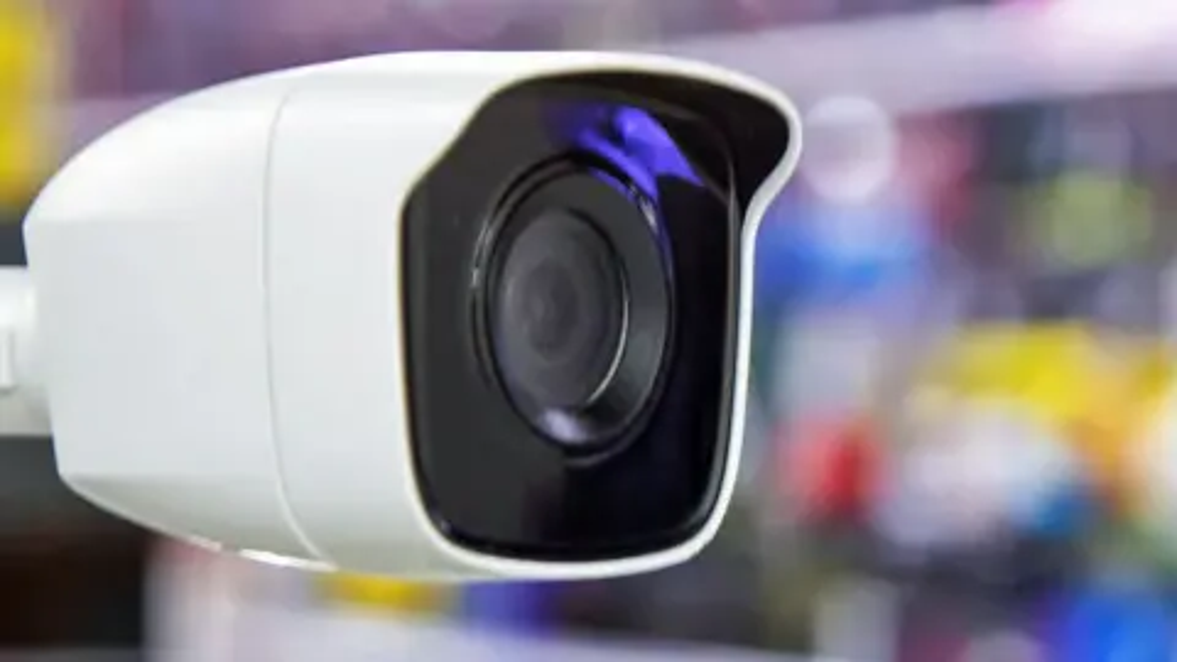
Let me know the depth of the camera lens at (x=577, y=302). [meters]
That's 0.457 meters.
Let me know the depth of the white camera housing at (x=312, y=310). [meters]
That's 0.413 meters.
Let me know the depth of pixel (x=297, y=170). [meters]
That's 0.417 meters.
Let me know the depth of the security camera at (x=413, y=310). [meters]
That's 0.415 meters.
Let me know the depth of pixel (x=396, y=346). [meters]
That's 0.410 meters.
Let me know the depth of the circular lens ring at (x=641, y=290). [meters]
That's 0.466 meters.
